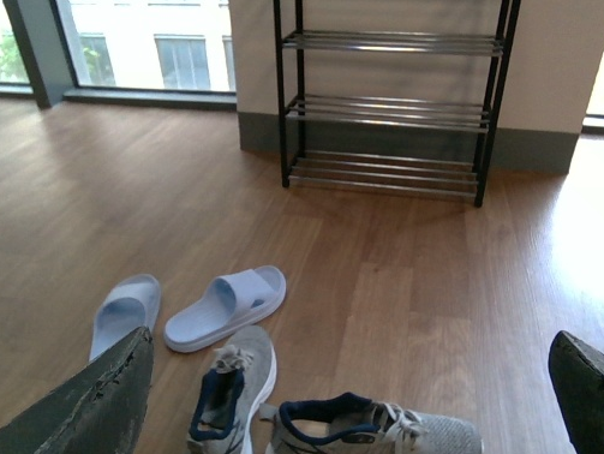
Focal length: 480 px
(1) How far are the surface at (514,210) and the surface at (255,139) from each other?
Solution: 743 millimeters.
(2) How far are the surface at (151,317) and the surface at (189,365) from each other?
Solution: 140 millimeters.
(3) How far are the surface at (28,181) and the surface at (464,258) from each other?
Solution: 1140 millimeters.
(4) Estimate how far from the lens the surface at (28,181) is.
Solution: 1306 millimeters.
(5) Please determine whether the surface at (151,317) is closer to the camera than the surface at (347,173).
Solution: Yes.
